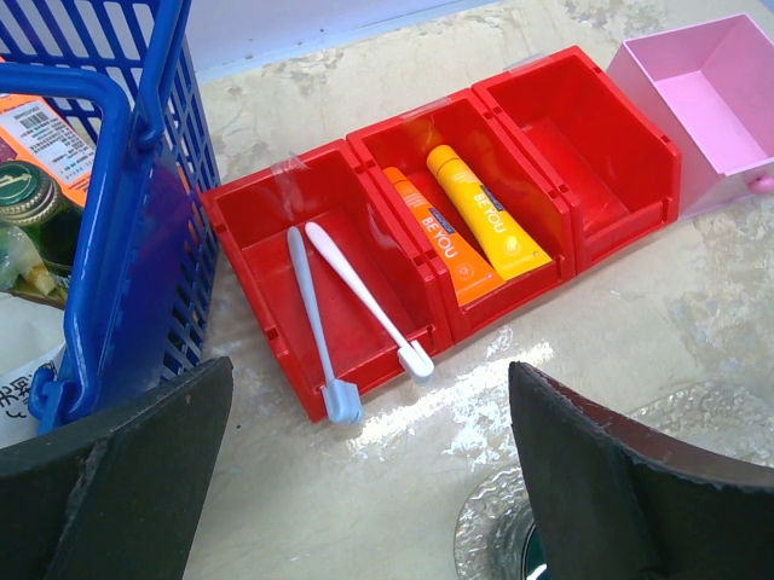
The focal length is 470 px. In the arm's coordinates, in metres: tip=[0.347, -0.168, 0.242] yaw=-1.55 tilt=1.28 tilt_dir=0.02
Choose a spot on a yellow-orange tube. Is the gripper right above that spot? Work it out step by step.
Yellow-orange tube: pixel (514, 254)
Going straight down, the gripper lands at: (371, 455)
Offset right in the image ≈ 0.110 m
Offset up in the image ≈ 0.149 m
Image right, in the arm's axes = (cos(yaw), sin(yaw)) = (cos(-1.55), sin(-1.55)) = (0.021, -1.000)
Image up, in the arm's axes = (-sin(yaw), cos(yaw)) = (1.000, 0.021)
Move = offset right × image right + offset up × image up = 0.110 × (0.021, -1.000) + 0.149 × (1.000, 0.021) = (0.151, -0.107) m
Goal = tip + move = (0.347, -0.168) + (0.151, -0.107) = (0.498, -0.275) m
Distance to move = √(0.151² + (-0.107)²) = 0.185 m
Lined up (within 0.02 m)? 0.185 ≥ 0.02, so no
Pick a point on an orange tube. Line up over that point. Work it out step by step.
Orange tube: pixel (474, 278)
Going straight down, the gripper lands at: (371, 455)
Offset right in the image ≈ 0.077 m
Offset up in the image ≈ 0.125 m
Image right, in the arm's axes = (cos(yaw), sin(yaw)) = (cos(-1.55), sin(-1.55)) = (0.021, -1.000)
Image up, in the arm's axes = (-sin(yaw), cos(yaw)) = (1.000, 0.021)
Move = offset right × image right + offset up × image up = 0.077 × (0.021, -1.000) + 0.125 × (1.000, 0.021) = (0.127, -0.074) m
Goal = tip + move = (0.347, -0.168) + (0.127, -0.074) = (0.474, -0.242) m
Distance to move = √(0.127² + (-0.074)²) = 0.147 m
Already lined up (within 0.02 m)? 0.147 ≥ 0.02, so no
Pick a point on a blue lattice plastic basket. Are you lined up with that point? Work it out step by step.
Blue lattice plastic basket: pixel (143, 129)
Going straight down, the gripper lands at: (371, 455)
Offset right in the image ≈ -0.102 m
Offset up in the image ≈ 0.112 m
Image right, in the arm's axes = (cos(yaw), sin(yaw)) = (cos(-1.55), sin(-1.55)) = (0.021, -1.000)
Image up, in the arm's axes = (-sin(yaw), cos(yaw)) = (1.000, 0.021)
Move = offset right × image right + offset up × image up = -0.102 × (0.021, -1.000) + 0.112 × (1.000, 0.021) = (0.110, 0.104) m
Goal = tip + move = (0.347, -0.168) + (0.110, 0.104) = (0.457, -0.064) m
Distance to move = √(0.110² + 0.104²) = 0.151 m
Lined up (within 0.02 m)? 0.151 ≥ 0.02, so no
